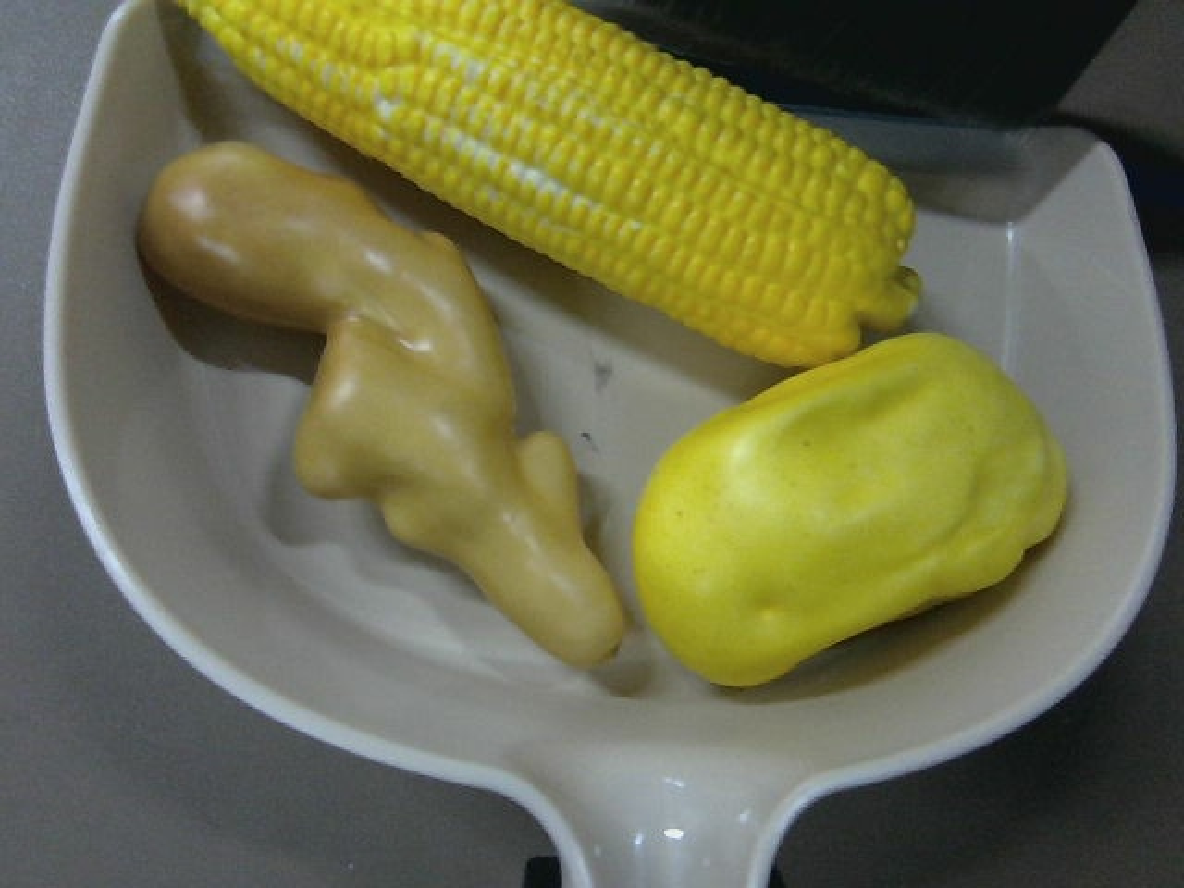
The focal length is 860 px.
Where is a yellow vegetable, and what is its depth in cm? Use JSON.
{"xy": [881, 485], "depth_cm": 16.0}
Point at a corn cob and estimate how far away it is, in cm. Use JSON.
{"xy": [622, 161], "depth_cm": 17.1}
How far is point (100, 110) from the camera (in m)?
0.172
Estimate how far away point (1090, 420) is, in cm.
19.4
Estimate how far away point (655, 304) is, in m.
0.182
